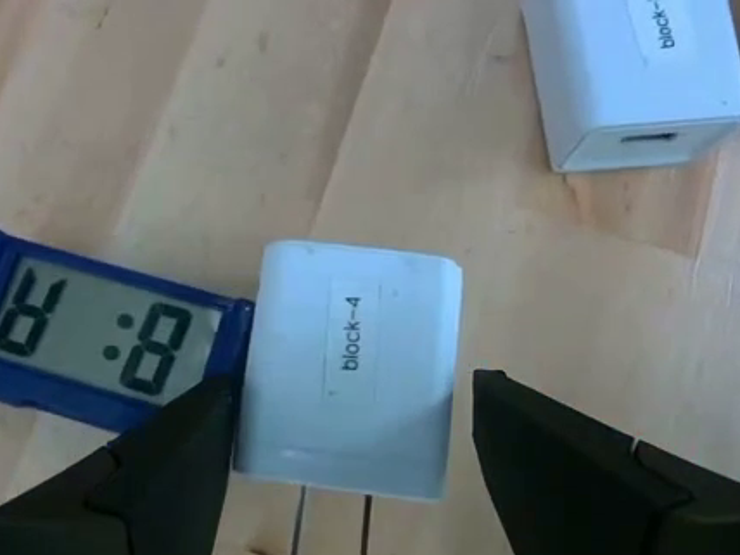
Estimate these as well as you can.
Operator: Is the blue timer in the direction the gripper goes when it moves left in the camera image?
Robot: yes
Operator: To pass between the blue timer and the white charger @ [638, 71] without going around either, which side of the white charger should the fingers skim past, left or right?
Robot: left
Operator: If the white charger were slid right in the camera's view with the gripper held still, would the two get closer?
Robot: no
